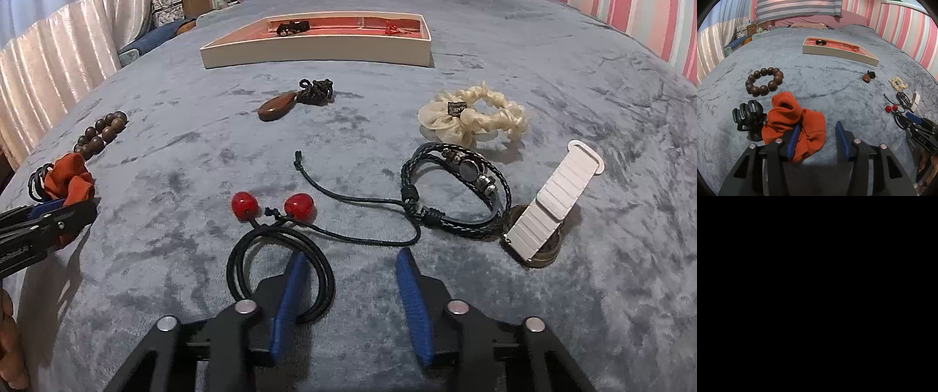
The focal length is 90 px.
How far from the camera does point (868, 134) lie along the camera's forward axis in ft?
0.399

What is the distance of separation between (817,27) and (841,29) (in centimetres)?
47.0

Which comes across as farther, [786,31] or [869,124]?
[786,31]

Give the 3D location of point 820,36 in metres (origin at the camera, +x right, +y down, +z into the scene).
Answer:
(0.022, -0.531, 0.659)

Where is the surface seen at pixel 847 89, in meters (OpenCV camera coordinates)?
(0.064, -0.020, 0.191)

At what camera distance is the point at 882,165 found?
0.041 meters

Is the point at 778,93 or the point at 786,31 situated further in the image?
the point at 786,31

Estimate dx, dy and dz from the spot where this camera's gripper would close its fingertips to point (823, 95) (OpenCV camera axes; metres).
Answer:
(0.011, -0.040, 0.043)

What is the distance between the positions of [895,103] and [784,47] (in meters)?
0.476

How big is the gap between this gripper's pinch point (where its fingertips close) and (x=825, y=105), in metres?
0.038

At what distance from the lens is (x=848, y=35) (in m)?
1.046

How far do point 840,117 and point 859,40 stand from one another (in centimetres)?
111.9

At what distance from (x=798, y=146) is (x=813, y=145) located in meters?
0.019

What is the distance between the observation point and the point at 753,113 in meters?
0.089

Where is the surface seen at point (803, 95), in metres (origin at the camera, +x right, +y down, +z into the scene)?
(-0.026, -0.007, 0.171)

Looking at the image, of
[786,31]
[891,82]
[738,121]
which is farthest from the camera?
[786,31]

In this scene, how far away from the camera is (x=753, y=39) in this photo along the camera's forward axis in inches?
47.88

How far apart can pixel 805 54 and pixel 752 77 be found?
0.203 metres

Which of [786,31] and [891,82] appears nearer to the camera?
[891,82]

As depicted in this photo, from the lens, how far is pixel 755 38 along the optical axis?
1.227 metres

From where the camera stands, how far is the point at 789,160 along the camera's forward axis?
6.0 cm

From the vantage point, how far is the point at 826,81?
0.204m

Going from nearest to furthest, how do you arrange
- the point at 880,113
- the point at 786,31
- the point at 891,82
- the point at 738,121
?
the point at 738,121, the point at 880,113, the point at 891,82, the point at 786,31

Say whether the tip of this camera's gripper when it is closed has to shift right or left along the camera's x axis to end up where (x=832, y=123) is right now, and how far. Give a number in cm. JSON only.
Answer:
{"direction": "right", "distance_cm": 2.2}

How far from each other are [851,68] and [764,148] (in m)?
0.289

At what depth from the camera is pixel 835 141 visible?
0.115 meters

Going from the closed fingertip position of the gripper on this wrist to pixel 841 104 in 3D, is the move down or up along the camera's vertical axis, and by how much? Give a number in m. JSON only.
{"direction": "up", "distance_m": 0.025}
